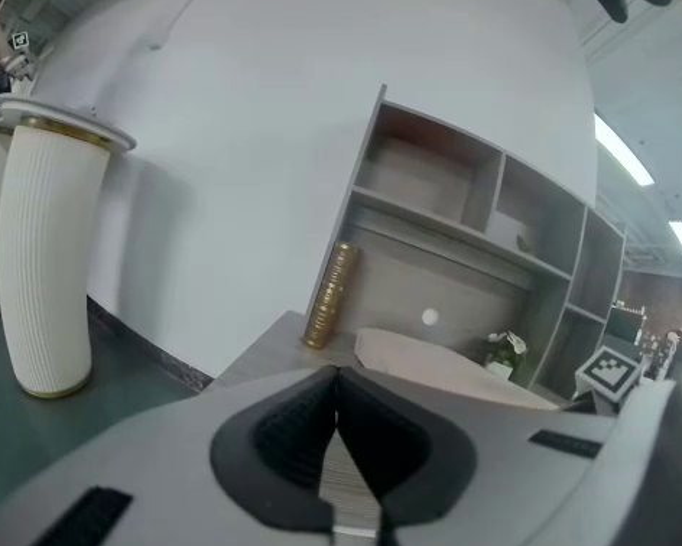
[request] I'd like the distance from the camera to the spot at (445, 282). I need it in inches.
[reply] 22.1 in
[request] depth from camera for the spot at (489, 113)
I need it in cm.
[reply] 50.7 cm
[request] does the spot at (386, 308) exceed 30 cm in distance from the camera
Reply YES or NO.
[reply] YES
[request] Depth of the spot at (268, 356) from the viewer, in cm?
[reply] 34.7 cm
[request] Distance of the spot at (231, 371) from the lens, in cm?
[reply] 27.3 cm
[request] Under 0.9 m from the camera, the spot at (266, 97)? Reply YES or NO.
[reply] YES
